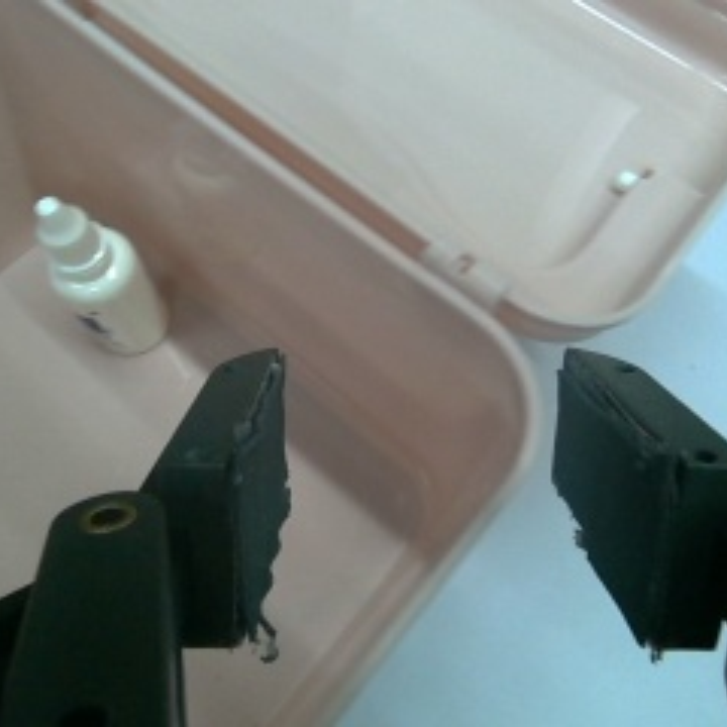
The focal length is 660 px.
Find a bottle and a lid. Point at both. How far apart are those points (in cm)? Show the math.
Bottle: pixel (101, 280), depth ~ 22.1 cm
Lid: pixel (528, 131), depth ~ 21.0 cm
Offset across the image ~ 14.8 cm
Depth offset = 22.1 - 21.0 = 1.1 cm
Distance = sqrt(offset across the image**2 + depth offset**2) = sqrt(14.8**2 + 1.1**2) = 14.8 cm
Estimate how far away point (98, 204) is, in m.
0.284
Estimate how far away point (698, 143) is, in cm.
21.0
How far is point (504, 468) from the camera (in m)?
0.137
